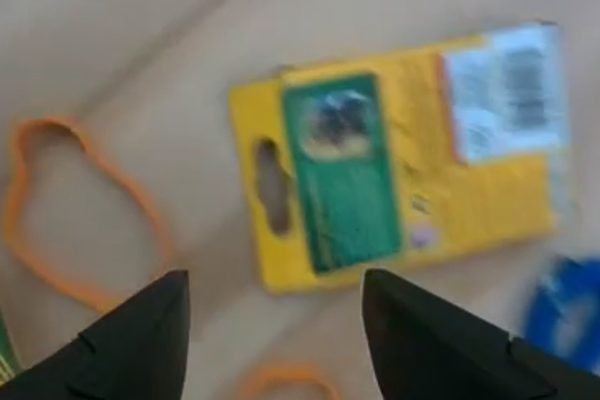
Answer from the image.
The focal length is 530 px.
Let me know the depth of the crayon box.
Roughly 17.4 cm.

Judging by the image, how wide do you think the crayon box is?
Maybe 7.1 cm.

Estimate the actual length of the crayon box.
It measures roughly 11.5 cm.

